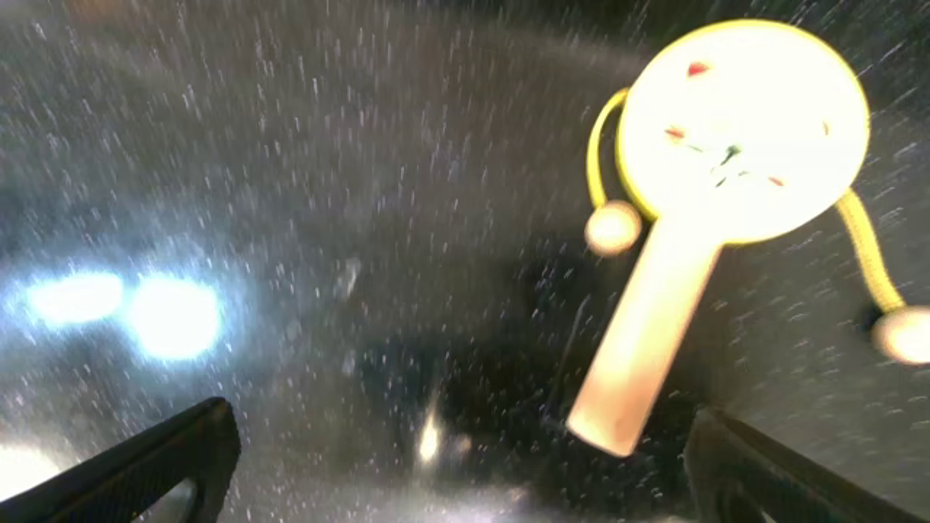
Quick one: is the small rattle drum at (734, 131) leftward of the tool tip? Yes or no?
No
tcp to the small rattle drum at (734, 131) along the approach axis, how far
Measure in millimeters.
34 millimeters
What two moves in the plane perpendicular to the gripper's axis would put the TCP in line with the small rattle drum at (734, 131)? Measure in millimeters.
Right 59 millimeters, up 51 millimeters
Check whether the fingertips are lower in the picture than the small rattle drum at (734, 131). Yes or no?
Yes
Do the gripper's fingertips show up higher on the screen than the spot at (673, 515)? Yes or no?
Yes
